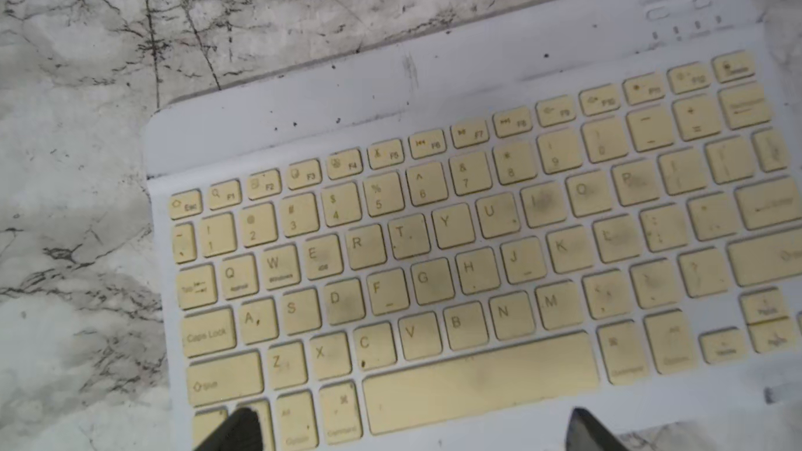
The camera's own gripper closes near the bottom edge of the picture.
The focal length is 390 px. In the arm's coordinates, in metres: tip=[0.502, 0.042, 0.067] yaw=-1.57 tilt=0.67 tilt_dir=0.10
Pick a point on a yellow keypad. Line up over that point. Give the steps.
Yellow keypad: at (262, 183)
Spot straight below the gripper: (426, 389)
Gap right in the image ≈ -0.068 m
Gap up in the image ≈ 0.073 m
Image right, in the arm's axes = (cos(yaw), sin(yaw)) = (cos(-1.57), sin(-1.57)) = (0.001, -1.000)
Image up, in the arm's axes = (-sin(yaw), cos(yaw)) = (1.000, 0.001)
Move = gap right × image right + gap up × image up = -0.068 × (0.001, -1.000) + 0.073 × (1.000, 0.001) = (0.073, 0.068) m
Target = tip + move = (0.502, 0.042) + (0.073, 0.068) = (0.575, 0.110) m
Distance to move = √(0.073² + 0.068²) = 0.100 m
Lined up to begin with (within 0.02 m)? 0.100 ≥ 0.02, so no
